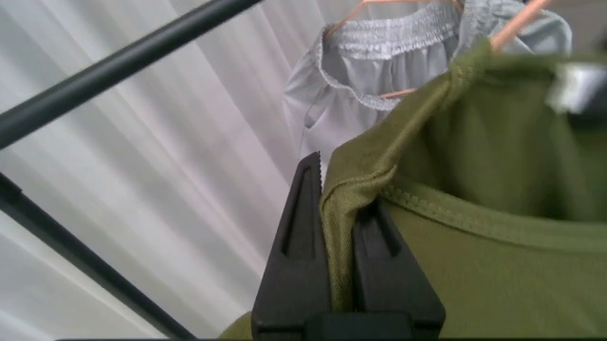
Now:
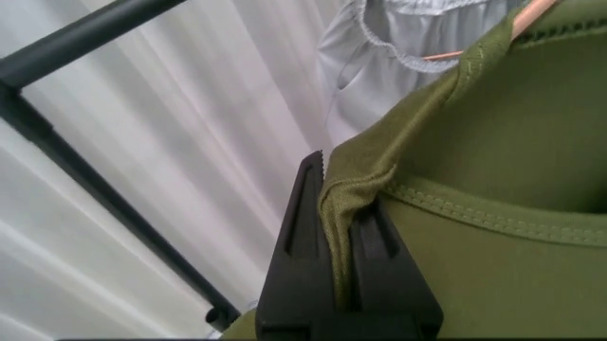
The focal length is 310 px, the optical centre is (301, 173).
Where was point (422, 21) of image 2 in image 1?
[375, 64]
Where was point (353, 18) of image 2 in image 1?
[313, 65]
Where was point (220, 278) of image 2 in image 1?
[204, 325]
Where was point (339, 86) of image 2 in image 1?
[306, 125]
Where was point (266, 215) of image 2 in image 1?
[250, 254]
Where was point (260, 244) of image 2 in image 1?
[243, 282]
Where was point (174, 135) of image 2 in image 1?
[149, 181]
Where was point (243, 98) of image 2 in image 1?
[217, 140]
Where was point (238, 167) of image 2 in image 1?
[216, 207]
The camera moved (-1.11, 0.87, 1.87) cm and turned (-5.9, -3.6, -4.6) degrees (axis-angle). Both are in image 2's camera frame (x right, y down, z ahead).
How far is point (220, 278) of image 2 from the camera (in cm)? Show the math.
In image 1: (204, 325)
Lens distortion: small
Corrected for the turn = (204, 325) rotated by (5.9, 3.6, 4.6) degrees = (219, 278)
Shift in x = 219 - 220 = -1 px, too small to triangulate
Depth by eye ~ 124.7 cm
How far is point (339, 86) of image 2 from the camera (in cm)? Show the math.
In image 1: (306, 125)
Lens distortion: small
Corrected for the turn = (306, 125) rotated by (5.9, 3.6, 4.6) degrees = (331, 93)
Shift in x = 331 - 339 = -8 px, too small to triangulate
Depth by eye ~ 55.2 cm
